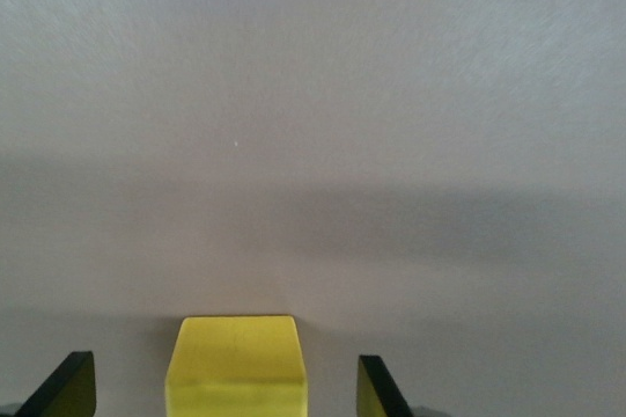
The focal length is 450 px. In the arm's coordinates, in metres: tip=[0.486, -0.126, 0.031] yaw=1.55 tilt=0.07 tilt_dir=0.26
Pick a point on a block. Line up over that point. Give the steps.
Block: pixel (237, 386)
Where the gripper would land: (230, 366)
Offset right in the image: about 0.003 m
Offset up in the image: about -0.002 m
Image right, in the arm's axes = (cos(yaw), sin(yaw)) = (cos(1.55), sin(1.55)) = (0.021, 1.000)
Image up, in the arm's axes = (-sin(yaw), cos(yaw)) = (-1.000, 0.021)
Move = offset right * image right + offset up * image up = 0.003 * (0.021, 1.000) + (-0.002) * (-1.000, 0.021) = (0.002, 0.003) m
Goal = tip + move = (0.486, -0.126) + (0.002, 0.003) = (0.488, -0.123) m
Length of the move = sqrt(0.002^2 + 0.003^2) = 0.004 m
Already lined up (within 0.02 m)? 0.004 < 0.02, so yes
